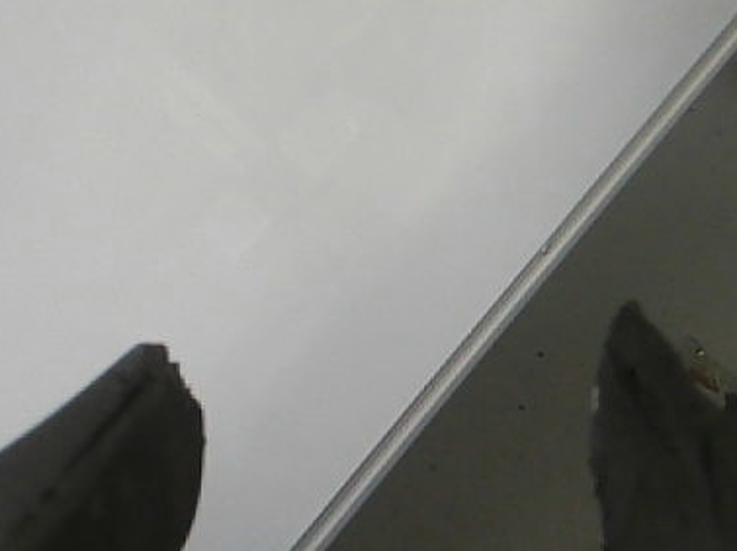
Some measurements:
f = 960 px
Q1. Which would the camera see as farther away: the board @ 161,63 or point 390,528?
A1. Point 390,528 is deeper.

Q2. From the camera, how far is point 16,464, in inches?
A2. Looks like 3.4 inches.

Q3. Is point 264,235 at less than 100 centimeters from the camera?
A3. Yes

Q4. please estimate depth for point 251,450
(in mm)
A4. It's roughly 429 millimeters from the lens.

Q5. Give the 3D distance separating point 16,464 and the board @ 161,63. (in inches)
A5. Roughly 10.8 inches in a straight line.

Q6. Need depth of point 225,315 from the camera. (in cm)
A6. Depth: 39.7 centimeters.

